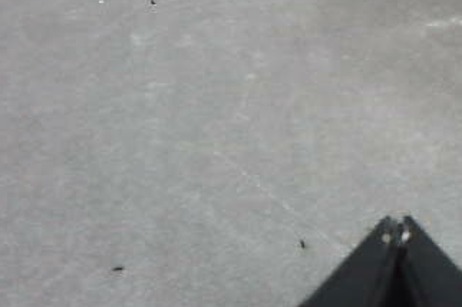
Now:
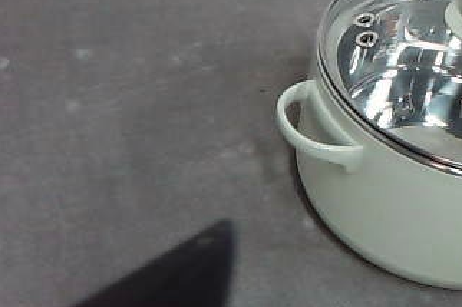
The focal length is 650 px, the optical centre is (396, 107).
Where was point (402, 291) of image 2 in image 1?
out of view
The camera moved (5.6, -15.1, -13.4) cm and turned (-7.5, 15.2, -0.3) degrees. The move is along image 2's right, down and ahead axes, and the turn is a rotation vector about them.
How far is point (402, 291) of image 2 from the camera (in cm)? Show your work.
Match in image 1: out of view, so can't triangulate
Estimated depth ≈ 48.2 cm
